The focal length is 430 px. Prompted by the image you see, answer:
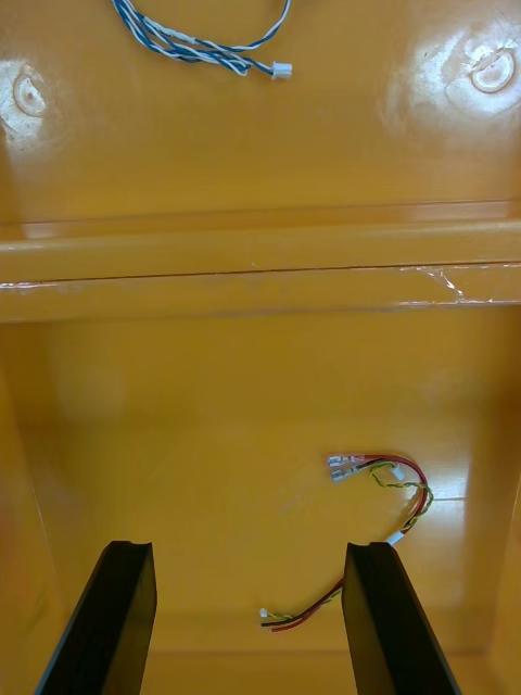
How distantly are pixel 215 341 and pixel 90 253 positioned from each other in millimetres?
92

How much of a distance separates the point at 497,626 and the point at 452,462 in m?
0.139

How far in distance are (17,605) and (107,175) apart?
252mm

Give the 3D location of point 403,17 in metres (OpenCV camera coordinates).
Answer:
(0.065, -0.141, 0.182)

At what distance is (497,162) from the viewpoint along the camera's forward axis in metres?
0.200

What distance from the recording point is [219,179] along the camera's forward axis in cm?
20.5

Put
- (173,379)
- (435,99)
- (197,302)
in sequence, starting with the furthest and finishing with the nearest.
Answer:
(173,379) → (435,99) → (197,302)

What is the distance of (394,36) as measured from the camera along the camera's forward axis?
0.604ft

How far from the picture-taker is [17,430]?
9.99 inches

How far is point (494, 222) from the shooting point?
15.2 cm

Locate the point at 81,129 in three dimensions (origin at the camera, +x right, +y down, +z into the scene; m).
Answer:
(-0.080, -0.102, 0.199)

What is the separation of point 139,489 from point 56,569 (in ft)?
0.305

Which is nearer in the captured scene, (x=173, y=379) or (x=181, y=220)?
(x=181, y=220)

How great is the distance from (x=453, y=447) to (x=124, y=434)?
0.638 ft

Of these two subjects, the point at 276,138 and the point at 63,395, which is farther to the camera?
the point at 63,395

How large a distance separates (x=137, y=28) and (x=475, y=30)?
146 mm

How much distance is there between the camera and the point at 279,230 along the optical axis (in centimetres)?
15.3

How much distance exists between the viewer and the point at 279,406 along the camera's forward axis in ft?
0.803

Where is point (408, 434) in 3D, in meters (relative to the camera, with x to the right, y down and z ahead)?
(0.092, 0.051, 0.249)

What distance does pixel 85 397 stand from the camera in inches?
9.66

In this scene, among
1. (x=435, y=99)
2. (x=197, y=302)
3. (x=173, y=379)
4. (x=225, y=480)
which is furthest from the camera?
(x=225, y=480)

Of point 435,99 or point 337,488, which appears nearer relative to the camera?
point 435,99

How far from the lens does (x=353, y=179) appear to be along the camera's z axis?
8.03 inches
